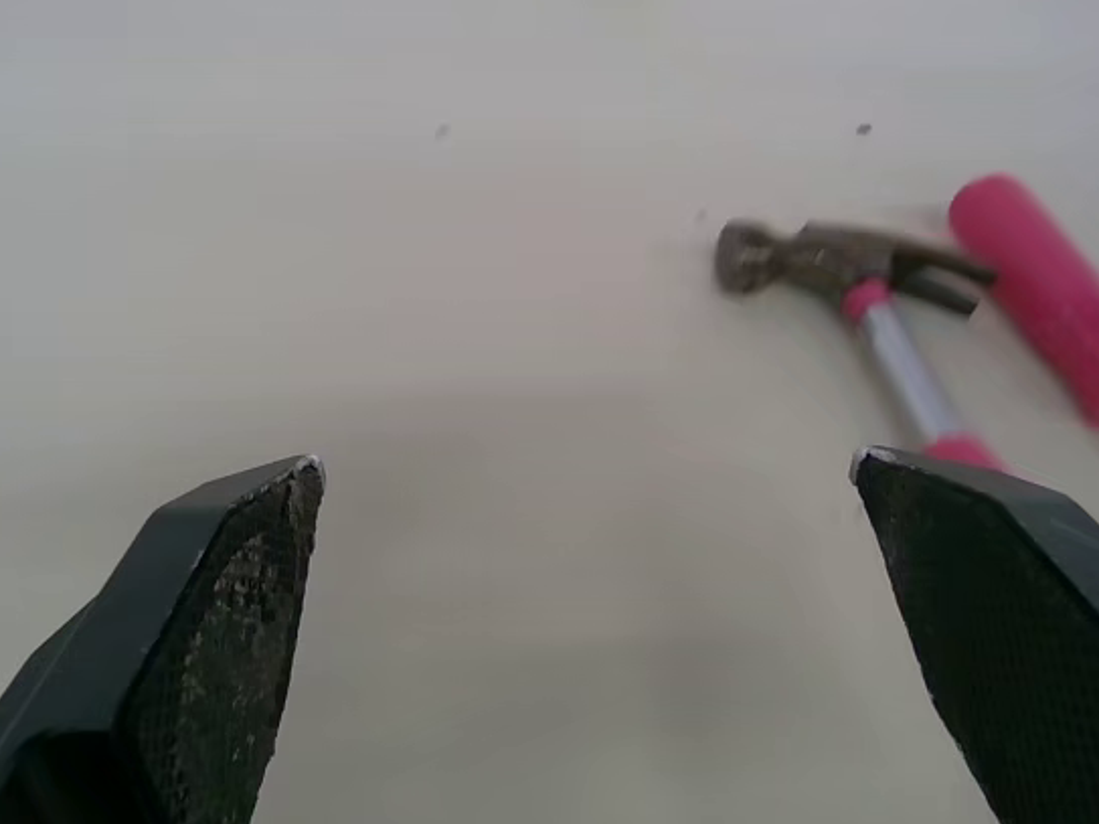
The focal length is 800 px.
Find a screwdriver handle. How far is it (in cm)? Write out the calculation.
Location: (1071, 314)
Opposite edges: (1018, 329), (1093, 271)
Size in the image = √((1093 − 1018)² + (329 − 271)²) = 95 px
Real size ≈ 2.3 cm
Depth = focal length × real size ÷ size in the image = 800 × 2.3 ÷ 95 = 19.4 cm
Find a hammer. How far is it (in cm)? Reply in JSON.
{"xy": [855, 268], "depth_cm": 20.4}
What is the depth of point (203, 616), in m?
0.066
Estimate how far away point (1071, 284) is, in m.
0.204
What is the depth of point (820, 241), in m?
0.206
